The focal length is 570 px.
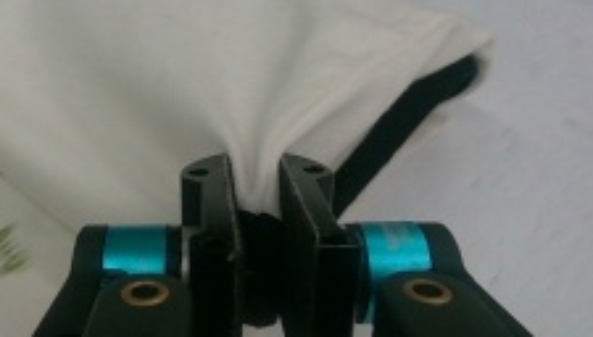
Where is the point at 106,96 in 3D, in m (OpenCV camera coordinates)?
(-0.052, -0.020, 0.153)

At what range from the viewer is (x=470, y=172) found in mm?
187

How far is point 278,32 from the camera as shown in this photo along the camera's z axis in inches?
5.92

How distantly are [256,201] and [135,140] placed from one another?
0.167ft

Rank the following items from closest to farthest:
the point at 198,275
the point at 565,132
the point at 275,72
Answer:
the point at 198,275 → the point at 275,72 → the point at 565,132

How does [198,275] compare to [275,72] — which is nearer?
[198,275]

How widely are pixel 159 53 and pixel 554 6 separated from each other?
0.548 ft

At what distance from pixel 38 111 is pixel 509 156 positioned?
144 mm

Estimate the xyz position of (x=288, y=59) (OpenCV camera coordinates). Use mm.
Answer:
(-3, -26, 142)

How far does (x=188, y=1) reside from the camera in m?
0.162

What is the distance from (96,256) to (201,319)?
0.73 inches

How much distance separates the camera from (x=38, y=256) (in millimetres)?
154

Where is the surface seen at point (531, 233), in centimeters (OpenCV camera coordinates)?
(6.4, 1.9, 17.3)

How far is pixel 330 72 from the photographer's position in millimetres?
137

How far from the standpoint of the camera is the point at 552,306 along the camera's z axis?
0.516 ft

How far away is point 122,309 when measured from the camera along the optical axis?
0.065 metres

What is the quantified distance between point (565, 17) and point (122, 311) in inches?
8.87

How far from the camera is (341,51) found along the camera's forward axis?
142mm

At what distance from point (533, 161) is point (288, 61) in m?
0.092

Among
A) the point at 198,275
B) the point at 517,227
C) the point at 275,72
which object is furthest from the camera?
the point at 517,227

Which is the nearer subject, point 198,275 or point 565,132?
point 198,275

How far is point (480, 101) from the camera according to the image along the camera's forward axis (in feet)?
0.686

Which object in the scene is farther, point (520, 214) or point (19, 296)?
point (520, 214)
